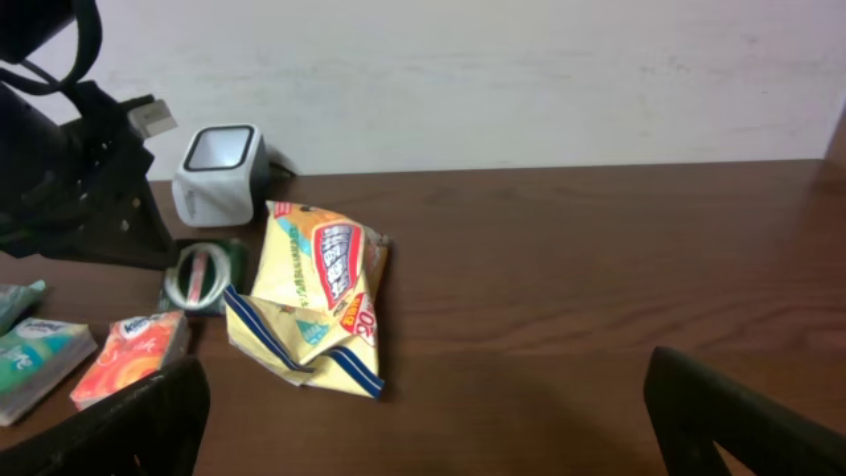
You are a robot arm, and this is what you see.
<question>Reading the image from its top edge downward, does the teal packet near <21, 299> come after the white barcode scanner near <221, 179>?</question>
<answer>yes</answer>
<question>Panning a tight window horizontally from the teal packet near <21, 299> toward the white barcode scanner near <221, 179>: is that a pan to the right or left?</question>
<answer>right</answer>
<question>Numbering them 1 and 2 from the left in this photo, which gets number 1, the white barcode scanner near <221, 179> or the teal packet near <21, 299>?</question>
<answer>the teal packet</answer>
